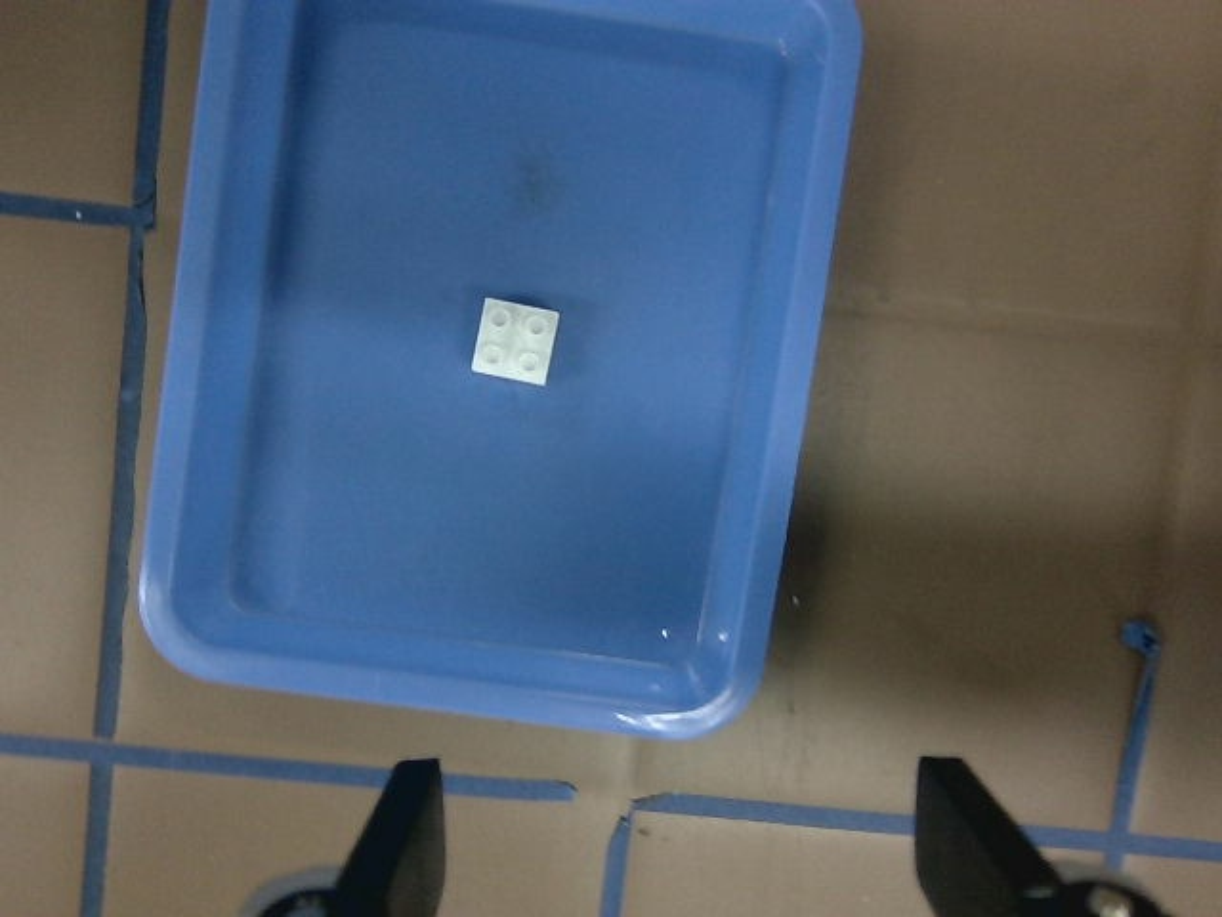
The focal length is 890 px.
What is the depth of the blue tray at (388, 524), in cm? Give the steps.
Actual span ≈ 26.3 cm
Opposite edges: (176, 298), (811, 376)
Span in pixels = √((811 − 176)² + (376 − 298)²) = 640 px
Distance = focal length × actual span ÷ span in pixels = 890 × 26.3 ÷ 640 = 36.6 cm
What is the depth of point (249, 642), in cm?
38.2
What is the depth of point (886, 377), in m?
0.41
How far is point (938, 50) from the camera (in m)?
0.39
